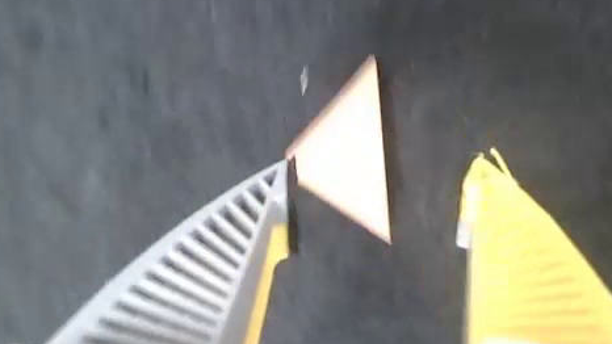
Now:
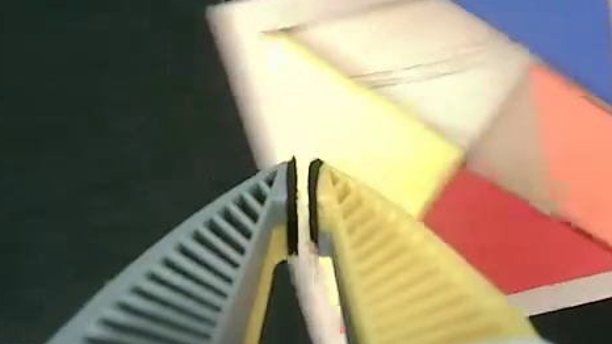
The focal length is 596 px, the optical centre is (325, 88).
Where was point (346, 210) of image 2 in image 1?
moved
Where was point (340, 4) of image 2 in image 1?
out of view
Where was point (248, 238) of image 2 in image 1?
on the gripper
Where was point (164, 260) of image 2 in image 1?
on the gripper
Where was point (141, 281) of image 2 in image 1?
on the gripper
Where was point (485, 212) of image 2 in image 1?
out of view
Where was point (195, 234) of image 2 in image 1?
on the gripper
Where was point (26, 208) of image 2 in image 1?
[555, 51]
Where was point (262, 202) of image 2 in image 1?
on the gripper
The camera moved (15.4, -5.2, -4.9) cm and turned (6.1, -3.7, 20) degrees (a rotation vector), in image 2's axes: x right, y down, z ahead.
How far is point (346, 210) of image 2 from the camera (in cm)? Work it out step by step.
In image 1: it moved, so can't triangulate
Depth ≈ 11.5 cm
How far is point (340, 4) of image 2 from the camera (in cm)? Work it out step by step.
In image 1: out of view, so can't triangulate
Depth ≈ 16.9 cm
